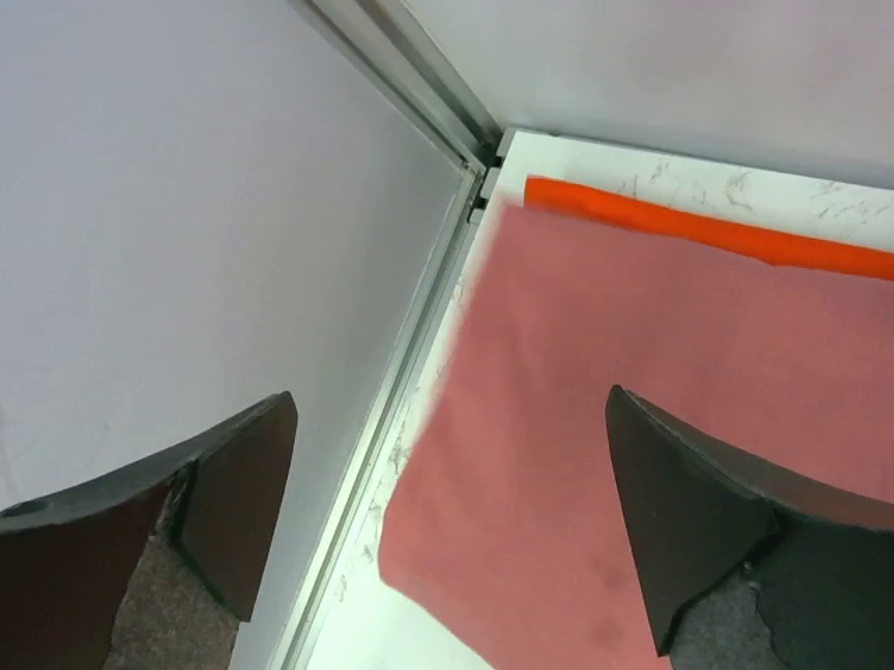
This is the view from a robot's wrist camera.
Question: What is the lateral distance, with direction, from the gripper tips to the pink cloth at (504, 540) (millimetres)?
Answer: Right by 24mm.

